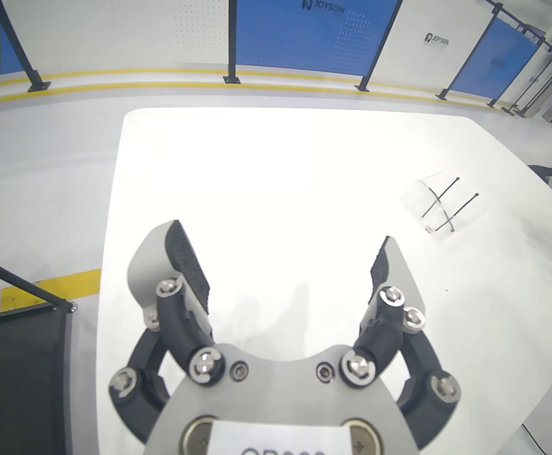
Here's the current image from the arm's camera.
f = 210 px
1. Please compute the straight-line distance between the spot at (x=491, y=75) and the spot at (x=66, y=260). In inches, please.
180.3 inches
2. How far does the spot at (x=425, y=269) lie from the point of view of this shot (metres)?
0.266 metres
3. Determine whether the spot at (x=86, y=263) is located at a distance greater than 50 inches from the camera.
nope
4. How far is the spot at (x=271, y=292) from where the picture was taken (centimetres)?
21.3 centimetres
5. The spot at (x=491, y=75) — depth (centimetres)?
241.8 centimetres
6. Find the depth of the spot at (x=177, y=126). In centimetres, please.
34.4 centimetres
